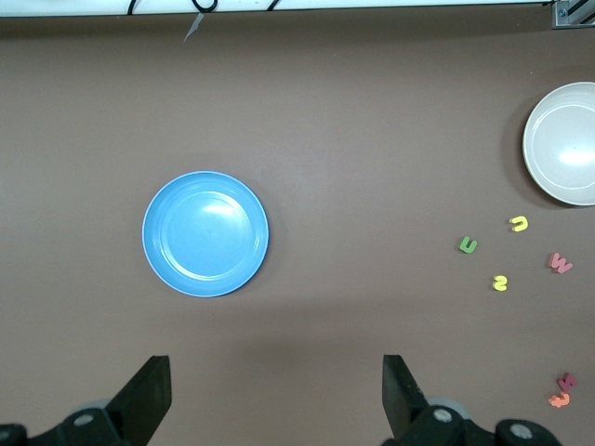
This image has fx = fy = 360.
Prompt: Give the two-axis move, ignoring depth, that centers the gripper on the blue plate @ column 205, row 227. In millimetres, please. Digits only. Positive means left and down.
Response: 142, -26

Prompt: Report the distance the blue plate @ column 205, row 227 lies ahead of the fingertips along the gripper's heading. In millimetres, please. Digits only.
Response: 418

